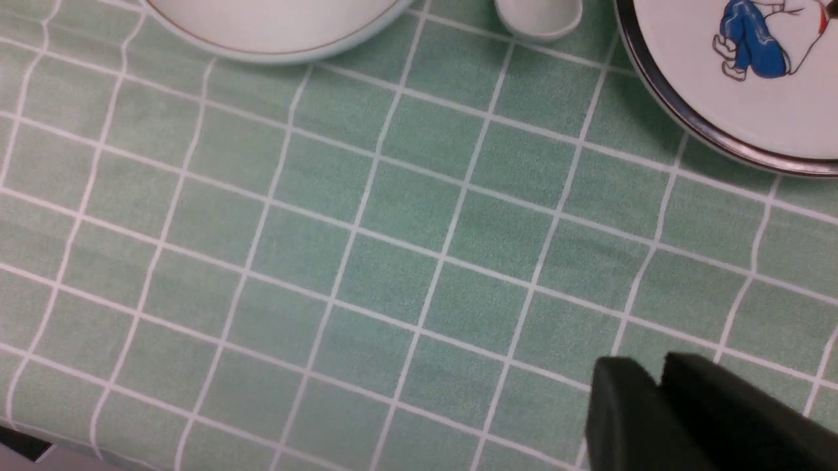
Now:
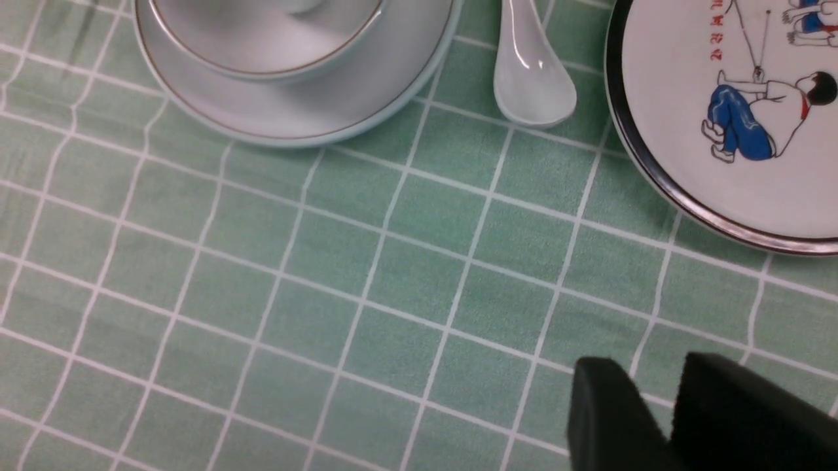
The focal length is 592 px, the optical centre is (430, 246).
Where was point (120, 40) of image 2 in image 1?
out of view
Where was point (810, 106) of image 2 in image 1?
[829, 19]
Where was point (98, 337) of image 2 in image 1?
[83, 265]
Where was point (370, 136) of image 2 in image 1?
[361, 52]
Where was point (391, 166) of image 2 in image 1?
[383, 85]
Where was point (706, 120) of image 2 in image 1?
[717, 35]
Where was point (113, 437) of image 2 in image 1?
[103, 366]
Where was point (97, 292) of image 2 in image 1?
[80, 220]
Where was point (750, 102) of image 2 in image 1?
[766, 15]
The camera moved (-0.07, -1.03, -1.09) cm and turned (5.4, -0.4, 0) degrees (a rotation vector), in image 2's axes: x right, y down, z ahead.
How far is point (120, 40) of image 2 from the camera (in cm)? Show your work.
Same point in image 1: out of view, so can't triangulate
Depth by eye: about 34.9 cm
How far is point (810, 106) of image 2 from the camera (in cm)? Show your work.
Same point in image 1: (829, 19)
Lens distortion: small
With the camera's turn undone = (829, 19) rotated by (-5.4, 0.4, 0) degrees = (823, 80)
Parallax in y = 80 - 106 = -26 px
Pixels from centre = 80 - 246 = -166 px
Depth = (focal length * move down - pixels from centre * move ahead) / parallax = (592 * (-1.03) - (-166) * (-1.09)) / (-26) = (-609.76 - 180.94) / (-26) = -790.7 / (-26) = 30.4 cm
